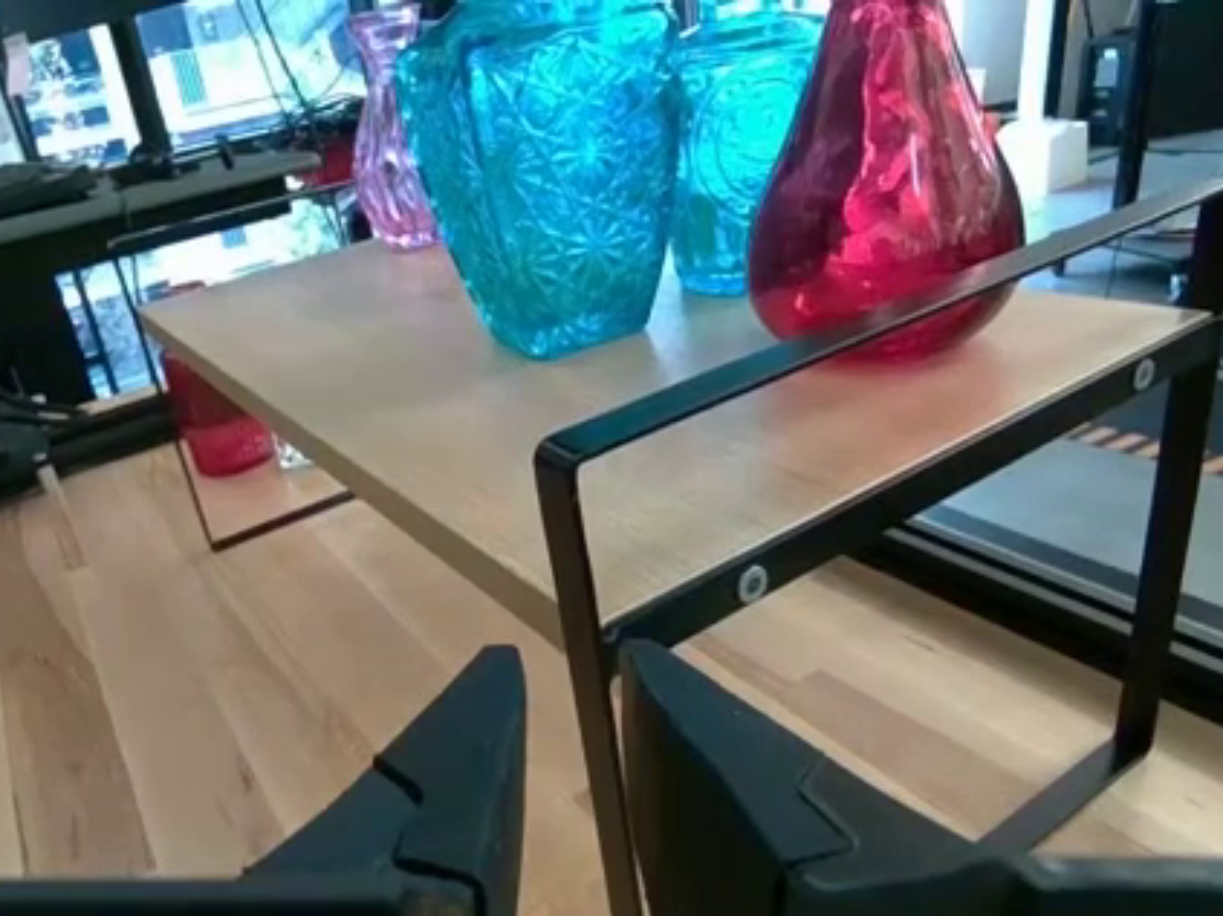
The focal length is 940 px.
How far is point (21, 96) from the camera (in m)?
1.520
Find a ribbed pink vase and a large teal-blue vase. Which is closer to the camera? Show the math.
Ribbed pink vase: pixel (391, 192), depth: about 47.3 cm
Large teal-blue vase: pixel (539, 88), depth: about 25.6 cm
Depths: 25.6 < 47.3
Closer to the camera: large teal-blue vase
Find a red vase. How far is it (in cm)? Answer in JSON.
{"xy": [891, 206], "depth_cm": 22.7}
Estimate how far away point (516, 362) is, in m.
0.301
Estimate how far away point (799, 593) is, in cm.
41.7
